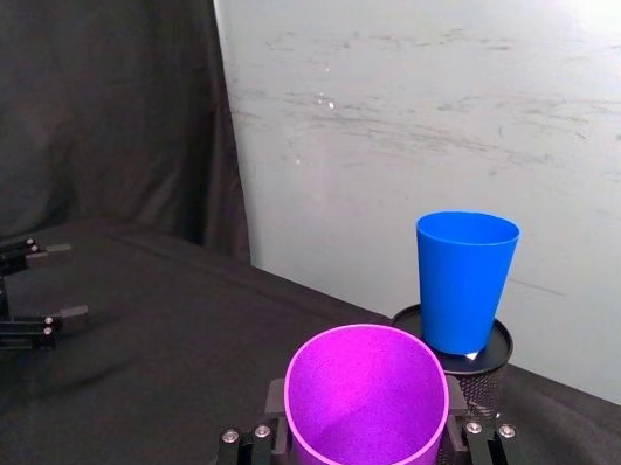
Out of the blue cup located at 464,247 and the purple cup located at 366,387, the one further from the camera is the blue cup.
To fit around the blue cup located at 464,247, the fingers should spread 51 mm.
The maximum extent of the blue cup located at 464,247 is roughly 97 mm.
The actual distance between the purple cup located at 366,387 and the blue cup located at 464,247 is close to 125 mm.
